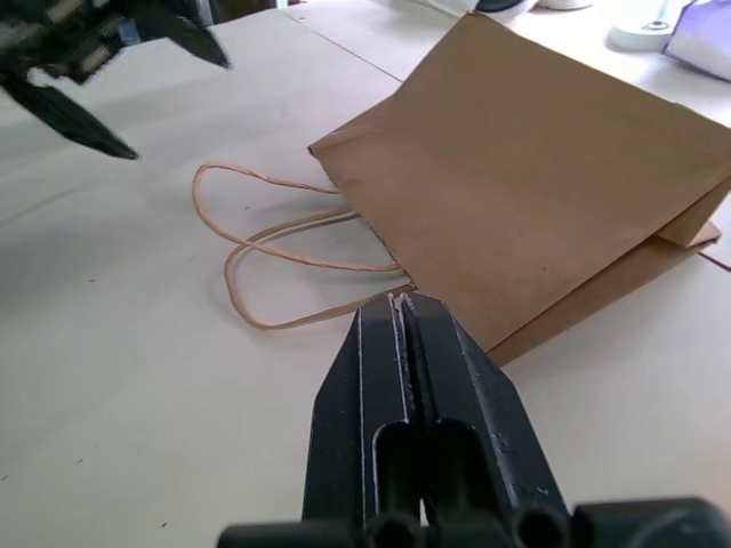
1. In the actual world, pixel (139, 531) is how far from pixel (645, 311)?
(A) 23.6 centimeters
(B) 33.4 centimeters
(A)
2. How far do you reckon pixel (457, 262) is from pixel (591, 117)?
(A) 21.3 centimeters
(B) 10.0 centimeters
(B)
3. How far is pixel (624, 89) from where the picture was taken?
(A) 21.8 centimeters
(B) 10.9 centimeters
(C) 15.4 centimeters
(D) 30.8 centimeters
(A)
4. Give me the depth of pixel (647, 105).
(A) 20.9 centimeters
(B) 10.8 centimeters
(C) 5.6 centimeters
(A)
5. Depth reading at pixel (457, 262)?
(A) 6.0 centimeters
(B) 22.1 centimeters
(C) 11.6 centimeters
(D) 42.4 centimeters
(B)
